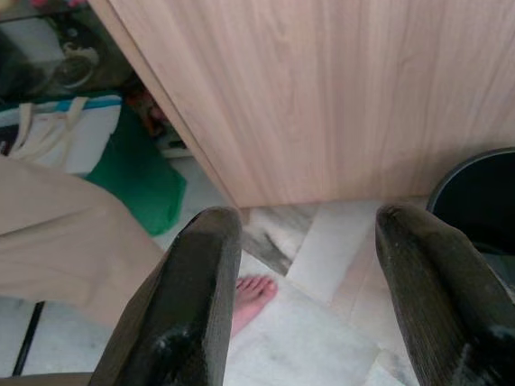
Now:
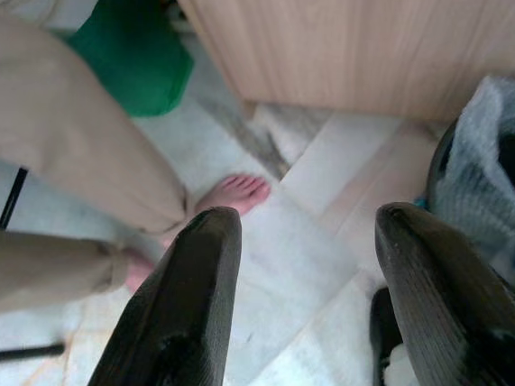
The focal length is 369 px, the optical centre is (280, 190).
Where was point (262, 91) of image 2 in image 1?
[256, 198]
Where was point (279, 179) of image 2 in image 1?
[283, 274]
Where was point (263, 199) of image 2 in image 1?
[273, 296]
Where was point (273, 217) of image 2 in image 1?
[285, 313]
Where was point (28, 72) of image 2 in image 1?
[85, 220]
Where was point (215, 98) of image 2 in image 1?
hidden
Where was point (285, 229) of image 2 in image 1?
[299, 322]
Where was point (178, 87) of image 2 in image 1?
[175, 207]
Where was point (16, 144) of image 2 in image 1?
[71, 283]
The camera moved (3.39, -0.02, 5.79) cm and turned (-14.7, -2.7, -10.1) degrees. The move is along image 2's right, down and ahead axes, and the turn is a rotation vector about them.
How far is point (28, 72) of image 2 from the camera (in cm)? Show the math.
In image 1: (85, 220)
Lens distortion: small
Corrected for the turn = (85, 220) rotated by (14.7, 2.7, 10.1) degrees = (109, 92)
Disparity in x = 109 − 28 = 81 px
Pixels from centre = 109 − 280 = -171 px
Depth = (focal length × move right − pixels from centre × move ahead) ÷ disparity = (369 × 3.39 − (-171) × 5.79) ÷ 81 = (1250.91 − (-990.09)) ÷ 81 = 2241 ÷ 81 = 27.7 cm
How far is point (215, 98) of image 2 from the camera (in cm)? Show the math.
In image 1: hidden, so can't triangulate
Depth ≈ 83.1 cm
